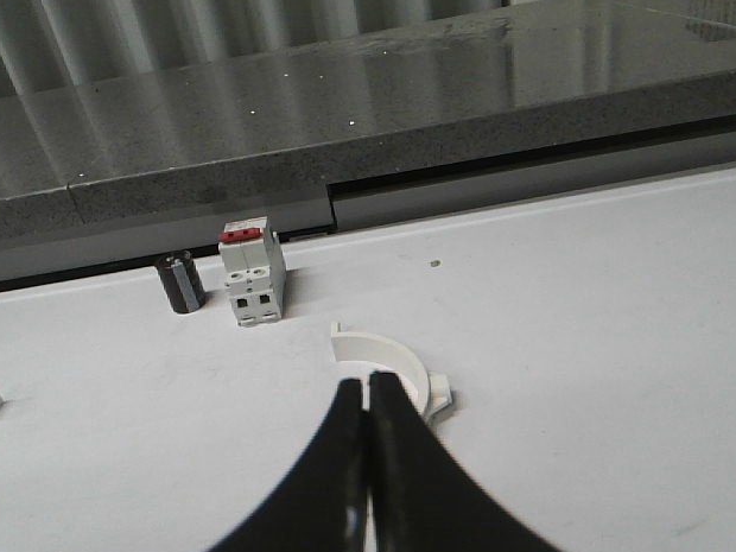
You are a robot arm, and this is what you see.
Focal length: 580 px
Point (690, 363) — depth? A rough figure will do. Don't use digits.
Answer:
three hundred fifty-five millimetres
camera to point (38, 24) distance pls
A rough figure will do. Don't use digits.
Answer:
one thousand forty-eight millimetres
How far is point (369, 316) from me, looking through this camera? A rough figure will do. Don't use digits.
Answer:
four hundred fifty-one millimetres
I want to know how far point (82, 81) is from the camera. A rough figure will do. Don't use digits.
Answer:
one thousand eighty-two millimetres
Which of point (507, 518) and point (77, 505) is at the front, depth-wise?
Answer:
point (507, 518)
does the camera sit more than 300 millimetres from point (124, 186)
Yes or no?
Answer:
yes
